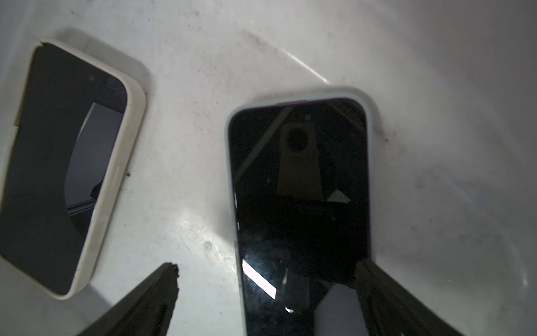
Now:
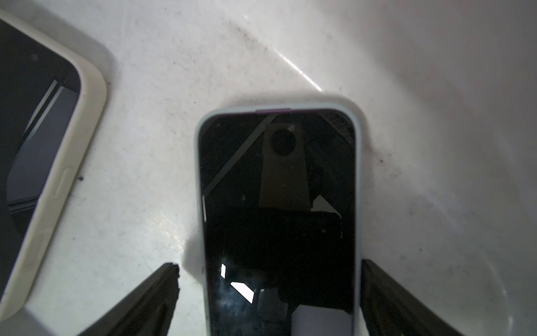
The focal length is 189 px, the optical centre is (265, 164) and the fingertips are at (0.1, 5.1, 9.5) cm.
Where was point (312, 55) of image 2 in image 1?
[316, 51]
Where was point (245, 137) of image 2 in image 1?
[266, 127]
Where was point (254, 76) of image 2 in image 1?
[266, 75]
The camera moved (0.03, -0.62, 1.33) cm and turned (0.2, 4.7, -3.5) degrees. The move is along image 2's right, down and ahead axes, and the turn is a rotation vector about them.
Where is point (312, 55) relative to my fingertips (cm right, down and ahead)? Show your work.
In image 1: (316, 51)
Lens distortion: small
Corrected for the turn = (316, 51) rotated by (-0.2, -4.7, 3.5) degrees = (306, 57)
Shift in x = 306 - 312 = -6 px, too small to triangulate
Depth by eye ≈ 8.2 cm
Right of the camera ≈ 2.1 cm
Down from the camera ≈ -4.4 cm
Offset = (right, down, depth) - fingertips = (2.1, -4.4, 8.2) - (0.1, 5.1, 9.5) = (2.0, -9.5, -1.3) cm
Between the fingers? no
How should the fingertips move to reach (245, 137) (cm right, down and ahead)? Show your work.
In image 1: (266, 127)
Lens distortion: small, but non-square pixels can throw off triangulation
Depth by eye ≈ 8.3 cm
Right of the camera = (x - centre x) · depth / focal length = (245 - 265) · 8.3 / 189 = -0.9 cm
Down from the camera = (y - centre y) · depth / focal length = (137 - 164) · 8.3 / 189 = -1.2 cm
Offset = (right, down, depth) - fingertips = (-0.9, -1.2, 8.3) - (0.1, 5.1, 9.5) = (-1.0, -6.3, -1.2) cm
Between the fingers? no
